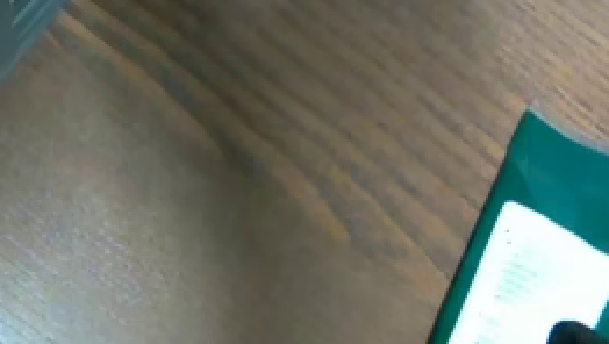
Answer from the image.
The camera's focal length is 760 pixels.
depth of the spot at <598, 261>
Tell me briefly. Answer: The camera is 12.8 inches from the spot at <598, 261>.
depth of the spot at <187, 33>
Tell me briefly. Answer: The camera is 11.5 inches from the spot at <187, 33>.
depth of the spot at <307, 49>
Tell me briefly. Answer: The camera is 12.0 inches from the spot at <307, 49>.
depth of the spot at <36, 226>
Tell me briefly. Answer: The camera is 10.6 inches from the spot at <36, 226>.
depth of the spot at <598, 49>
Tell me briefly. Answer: The camera is 13.6 inches from the spot at <598, 49>.
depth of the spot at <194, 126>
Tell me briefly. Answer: The camera is 11.4 inches from the spot at <194, 126>.
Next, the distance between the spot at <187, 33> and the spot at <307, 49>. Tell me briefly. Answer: Best guess: 2.0 inches.
